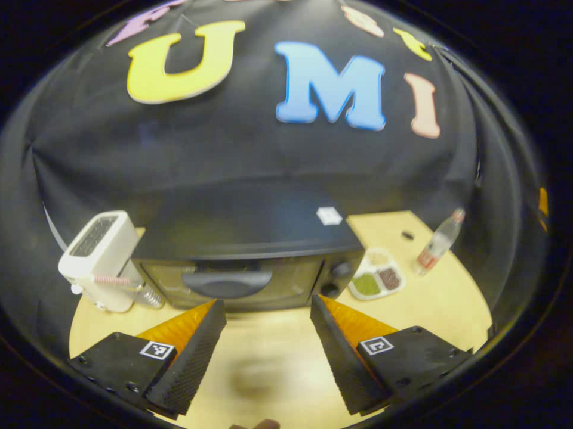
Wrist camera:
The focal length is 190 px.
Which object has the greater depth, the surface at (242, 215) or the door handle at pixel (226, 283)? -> the surface at (242, 215)
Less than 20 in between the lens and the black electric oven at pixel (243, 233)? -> yes
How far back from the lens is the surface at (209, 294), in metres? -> 0.197 m
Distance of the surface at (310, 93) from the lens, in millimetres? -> 415 mm
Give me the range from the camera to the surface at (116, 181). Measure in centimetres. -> 41.1 cm
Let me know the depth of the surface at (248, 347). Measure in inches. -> 10.2 in
